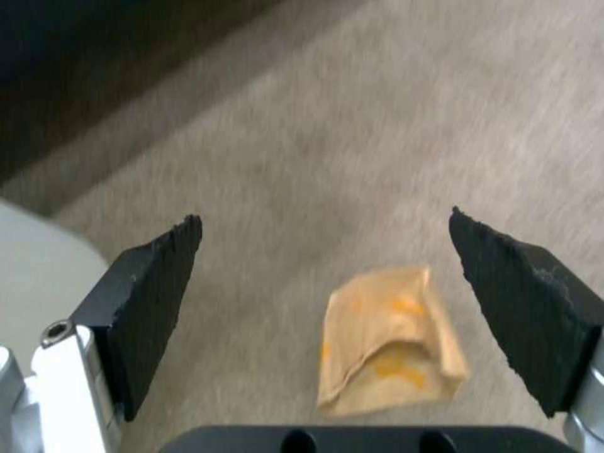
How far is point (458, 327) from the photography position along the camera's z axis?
14.29 inches

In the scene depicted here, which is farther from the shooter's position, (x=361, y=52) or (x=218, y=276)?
(x=361, y=52)

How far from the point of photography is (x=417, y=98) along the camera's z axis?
0.499 meters

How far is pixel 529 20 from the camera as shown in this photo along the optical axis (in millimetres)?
513

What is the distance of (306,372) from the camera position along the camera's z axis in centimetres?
37.6

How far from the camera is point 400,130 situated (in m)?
0.483

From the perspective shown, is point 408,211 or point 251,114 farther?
point 251,114

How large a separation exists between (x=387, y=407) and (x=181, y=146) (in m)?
0.460

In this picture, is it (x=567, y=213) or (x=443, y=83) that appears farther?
(x=443, y=83)

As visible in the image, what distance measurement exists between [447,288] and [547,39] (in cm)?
37.4

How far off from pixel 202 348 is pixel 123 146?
35.5 centimetres

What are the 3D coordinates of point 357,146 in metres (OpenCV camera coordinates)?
(0.088, -0.092, 0.486)

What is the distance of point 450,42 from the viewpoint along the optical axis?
0.527 meters

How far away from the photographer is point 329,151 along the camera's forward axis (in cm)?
49.3

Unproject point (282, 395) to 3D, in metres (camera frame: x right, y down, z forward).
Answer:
(-0.024, 0.157, 0.371)

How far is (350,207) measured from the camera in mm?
450

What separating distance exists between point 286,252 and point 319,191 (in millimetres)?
89

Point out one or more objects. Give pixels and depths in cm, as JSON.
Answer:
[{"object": "crumpled brown paper bag", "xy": [387, 340], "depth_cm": 32.3}, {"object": "carpet", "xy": [352, 126], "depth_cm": 50.2}]
